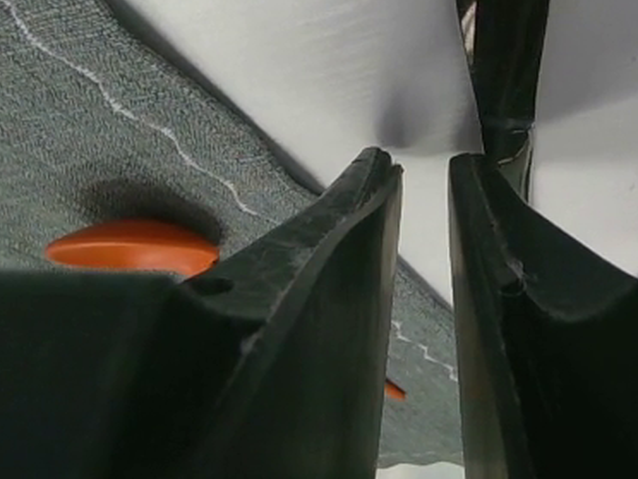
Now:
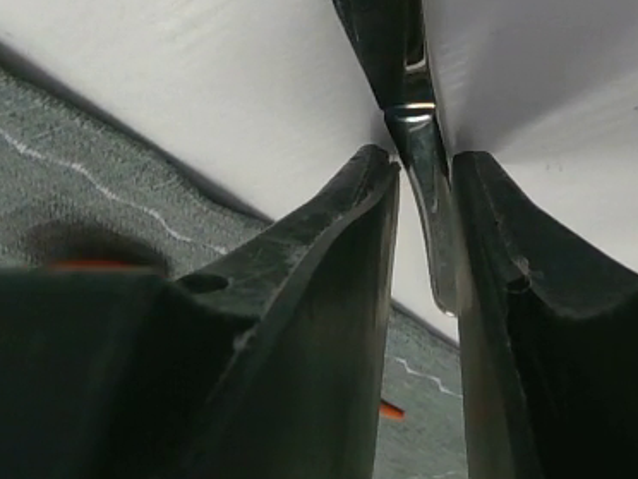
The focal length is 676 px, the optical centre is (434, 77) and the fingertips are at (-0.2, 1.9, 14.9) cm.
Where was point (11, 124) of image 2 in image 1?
[115, 83]
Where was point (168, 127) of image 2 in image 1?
[271, 106]
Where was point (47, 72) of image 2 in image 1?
[168, 39]
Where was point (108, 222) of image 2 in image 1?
[178, 187]
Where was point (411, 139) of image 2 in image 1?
[503, 147]
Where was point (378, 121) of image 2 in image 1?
[470, 123]
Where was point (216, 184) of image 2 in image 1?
[300, 165]
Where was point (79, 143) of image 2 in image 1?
[180, 110]
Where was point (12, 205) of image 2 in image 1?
[84, 158]
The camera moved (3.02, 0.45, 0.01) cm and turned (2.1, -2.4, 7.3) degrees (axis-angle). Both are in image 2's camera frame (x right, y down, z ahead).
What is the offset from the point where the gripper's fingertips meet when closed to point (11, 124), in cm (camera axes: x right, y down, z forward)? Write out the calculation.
In image 1: (115, 83)
Lens distortion: small
Corrected for the turn = (115, 83) rotated by (-2.1, 2.4, -7.3) degrees = (153, 145)
Shift in x = 153 - 11 = 142 px
Pixels from centre = 153 - 434 = -281 px
Depth = (focal length * move right - pixels from centre * move ahead) / shift = (676 * 3.02 - (-281) * 0.01) / 142 = (2041.52 - (-2.81)) / 142 = 2044.33 / 142 = 14.4 cm
Right of the camera = (x - centre x) * depth / focal length = (11 - 434) * 14.4 / 676 = -9.0 cm
Down from the camera = (y - centre y) * depth / focal length = (124 - 77) * 14.4 / 676 = 1.0 cm
Offset = (right, down, depth) - fingertips = (-9.0, 1.0, 14.4) - (-0.2, 1.9, 14.9) = (-8.8, -0.9, -0.5) cm
Between the fingers? no
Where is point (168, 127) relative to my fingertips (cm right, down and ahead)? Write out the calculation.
In image 1: (271, 106)
Lens distortion: small
Corrected for the turn = (271, 106) rotated by (-2.1, 2.4, -7.3) degrees = (307, 149)
Shift in x = 307 - 168 = 139 px
Pixels from centre = 307 - 434 = -127 px
Depth = (focal length * move right - pixels from centre * move ahead) / shift = (676 * 3.02 - (-127) * 0.01) / 139 = (2041.52 - (-1.27)) / 139 = 2042.79 / 139 = 14.7 cm
Right of the camera = (x - centre x) * depth / focal length = (168 - 434) * 14.7 / 676 = -5.8 cm
Down from the camera = (y - centre y) * depth / focal length = (127 - 77) * 14.7 / 676 = 1.1 cm
Offset = (right, down, depth) - fingertips = (-5.8, 1.1, 14.7) - (-0.2, 1.9, 14.9) = (-5.6, -0.8, -0.2) cm
Between the fingers? no
